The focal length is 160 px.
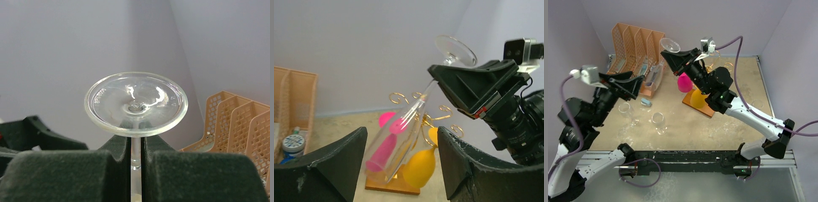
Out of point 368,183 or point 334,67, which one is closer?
point 368,183

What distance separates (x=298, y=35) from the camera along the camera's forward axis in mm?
557

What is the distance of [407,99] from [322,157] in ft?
3.386

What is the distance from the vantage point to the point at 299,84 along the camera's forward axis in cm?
56.4

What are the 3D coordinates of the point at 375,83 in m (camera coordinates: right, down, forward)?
(-0.191, -0.102, 0.871)

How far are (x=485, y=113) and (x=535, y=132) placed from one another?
0.369ft

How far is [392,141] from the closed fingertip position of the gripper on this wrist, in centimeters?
7.5

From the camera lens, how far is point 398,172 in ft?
2.184

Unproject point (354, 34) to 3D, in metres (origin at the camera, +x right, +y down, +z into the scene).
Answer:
(-0.227, -0.274, 0.658)

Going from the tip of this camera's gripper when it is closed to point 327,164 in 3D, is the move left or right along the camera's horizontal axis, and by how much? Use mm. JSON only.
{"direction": "left", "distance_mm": 31}

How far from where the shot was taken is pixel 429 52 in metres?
0.954

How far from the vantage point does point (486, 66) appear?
0.255 meters

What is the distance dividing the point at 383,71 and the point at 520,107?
2.287 ft

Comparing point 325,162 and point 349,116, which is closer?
point 325,162

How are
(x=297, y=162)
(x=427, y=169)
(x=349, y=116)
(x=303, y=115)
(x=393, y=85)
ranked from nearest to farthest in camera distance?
(x=297, y=162) → (x=427, y=169) → (x=303, y=115) → (x=349, y=116) → (x=393, y=85)

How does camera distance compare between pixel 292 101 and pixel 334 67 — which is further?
pixel 334 67

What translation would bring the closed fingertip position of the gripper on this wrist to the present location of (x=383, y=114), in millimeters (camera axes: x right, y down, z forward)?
(-64, 7, 281)

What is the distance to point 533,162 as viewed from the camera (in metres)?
0.268

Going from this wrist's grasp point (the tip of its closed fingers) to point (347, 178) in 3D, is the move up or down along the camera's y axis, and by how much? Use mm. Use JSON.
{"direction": "down", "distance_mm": 22}

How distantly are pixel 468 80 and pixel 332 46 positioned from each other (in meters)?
0.595

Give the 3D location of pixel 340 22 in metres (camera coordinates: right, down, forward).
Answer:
(-0.261, -0.296, 0.600)

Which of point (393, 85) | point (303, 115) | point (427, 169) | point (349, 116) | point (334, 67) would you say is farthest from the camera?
point (393, 85)

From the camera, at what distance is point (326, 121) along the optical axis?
0.764 meters

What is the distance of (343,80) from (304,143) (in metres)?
0.320

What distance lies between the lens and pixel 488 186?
5.4cm

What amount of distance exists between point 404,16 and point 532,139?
26.80 inches

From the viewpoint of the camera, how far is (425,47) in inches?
36.04
